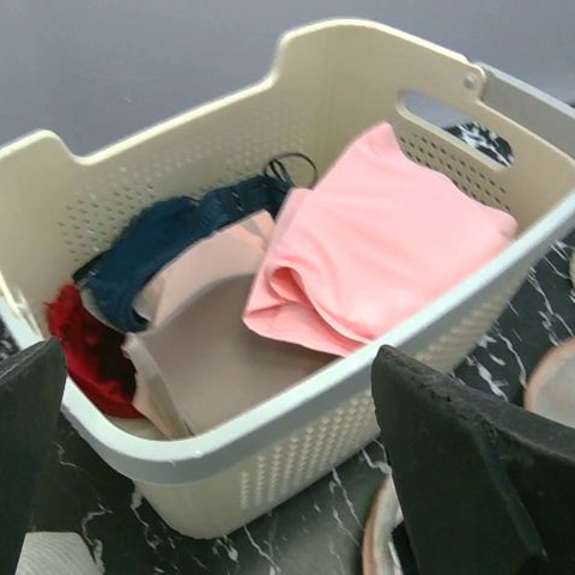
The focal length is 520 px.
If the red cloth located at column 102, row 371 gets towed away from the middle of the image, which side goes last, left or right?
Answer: right
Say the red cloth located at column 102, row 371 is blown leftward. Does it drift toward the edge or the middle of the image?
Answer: the edge
